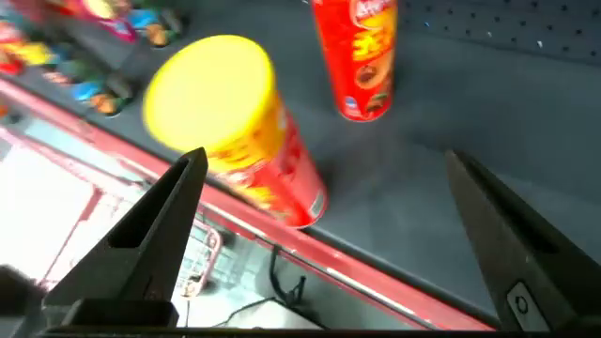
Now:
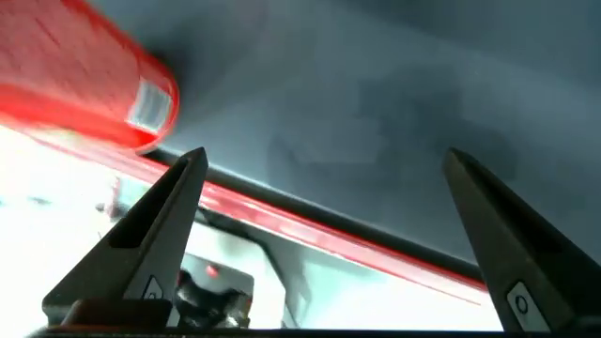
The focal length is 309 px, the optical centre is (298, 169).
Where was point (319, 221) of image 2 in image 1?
[417, 289]
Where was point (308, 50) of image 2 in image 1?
[410, 174]
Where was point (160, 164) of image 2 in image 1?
[311, 238]
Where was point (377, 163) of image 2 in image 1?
[460, 252]
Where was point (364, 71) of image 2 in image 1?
[449, 189]
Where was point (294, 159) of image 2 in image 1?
[400, 243]
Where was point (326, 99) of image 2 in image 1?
[422, 205]
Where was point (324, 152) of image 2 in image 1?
[421, 241]
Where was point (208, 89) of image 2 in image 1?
[346, 194]
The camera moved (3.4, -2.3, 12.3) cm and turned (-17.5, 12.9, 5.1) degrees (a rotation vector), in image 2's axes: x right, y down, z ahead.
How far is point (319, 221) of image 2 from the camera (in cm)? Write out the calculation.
In image 1: (417, 289)
Lens distortion: small
With the camera's turn undone = (417, 289) rotated by (17.5, -12.9, -5.1) degrees = (342, 178)
Disparity in y = 178 - 221 = -43 px
Pixels from centre = 178 - 169 = 9 px
Depth = (focal length × move down - pixels from centre × move ahead) / disparity = (309 × (-2.3) - 9 × 12.3) / (-43) = (-710.7 - 110.7) / (-43) = -821.4 / (-43) = 19.1 cm
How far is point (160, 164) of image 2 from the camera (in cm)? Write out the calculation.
In image 1: (311, 238)
Lens distortion: small
With the camera's turn undone = (311, 238) rotated by (17.5, -12.9, -5.1) degrees = (243, 144)
Disparity in x = 243 - 160 = 83 px
Pixels from centre = 243 - 298 = -55 px
Depth = (focal length × move right - pixels from centre × move ahead) / disparity = (309 × 3.4 - (-55) × 12.3) / 83 = (1050.6 - (-676.5)) / 83 = 1727.1 / 83 = 20.8 cm
